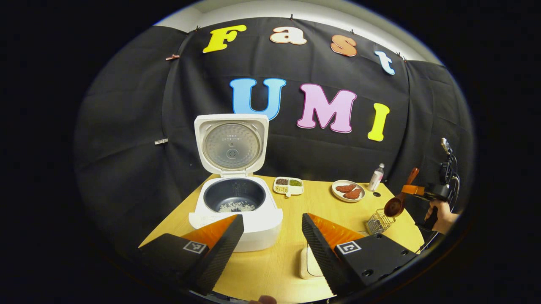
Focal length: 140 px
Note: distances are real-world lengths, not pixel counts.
straight-line distance point 222,151 to point 209,212 = 22.6 cm
which nearer point 209,212 or the open cooker at 236,203 = point 209,212
distance from camera to point 373,200 = 53.4 cm
depth gap point 176,71 vs point 222,151 = 13.5 cm
